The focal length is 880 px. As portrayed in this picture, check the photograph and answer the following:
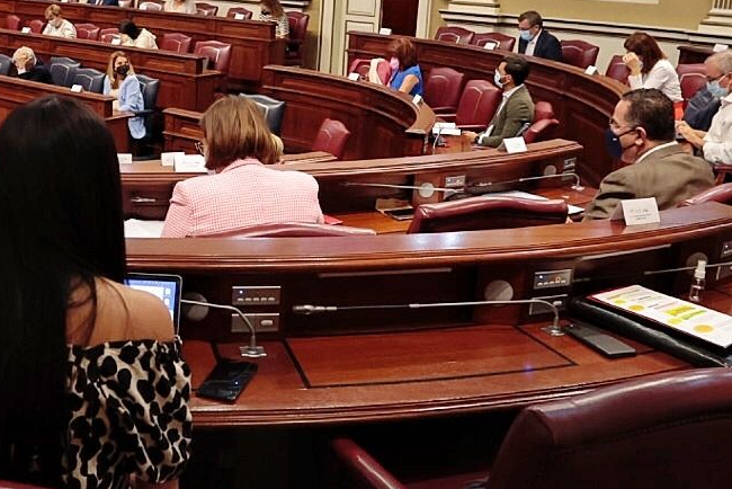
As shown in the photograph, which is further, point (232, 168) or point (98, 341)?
point (232, 168)

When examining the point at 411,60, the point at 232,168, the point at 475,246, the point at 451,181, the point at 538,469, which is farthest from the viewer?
the point at 411,60

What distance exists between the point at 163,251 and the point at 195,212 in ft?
1.93

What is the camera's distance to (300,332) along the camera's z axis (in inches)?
89.9

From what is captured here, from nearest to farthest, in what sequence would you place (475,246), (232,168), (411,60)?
1. (475,246)
2. (232,168)
3. (411,60)

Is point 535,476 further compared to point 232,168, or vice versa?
point 232,168

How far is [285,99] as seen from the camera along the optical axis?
712 centimetres

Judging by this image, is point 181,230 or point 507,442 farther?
point 181,230

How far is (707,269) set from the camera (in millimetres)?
2867

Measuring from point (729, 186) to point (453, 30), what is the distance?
6323 mm

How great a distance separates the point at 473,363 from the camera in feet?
7.23

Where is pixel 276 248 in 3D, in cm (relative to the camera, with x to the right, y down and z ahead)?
(-23, 1, 222)

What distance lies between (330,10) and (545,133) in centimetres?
620

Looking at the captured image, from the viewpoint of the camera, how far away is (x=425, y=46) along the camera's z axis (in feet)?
28.1

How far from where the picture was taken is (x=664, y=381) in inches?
54.7

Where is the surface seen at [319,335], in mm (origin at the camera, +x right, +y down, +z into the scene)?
(-132, 225, 2295)

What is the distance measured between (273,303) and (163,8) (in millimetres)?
9210

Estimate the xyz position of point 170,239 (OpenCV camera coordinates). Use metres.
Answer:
(-0.52, -0.01, 2.26)

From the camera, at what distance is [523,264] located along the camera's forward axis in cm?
241

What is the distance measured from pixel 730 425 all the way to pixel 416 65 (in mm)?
5755

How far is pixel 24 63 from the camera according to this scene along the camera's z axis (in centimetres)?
696

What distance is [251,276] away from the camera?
2175 millimetres

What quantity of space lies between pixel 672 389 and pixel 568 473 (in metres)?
0.19
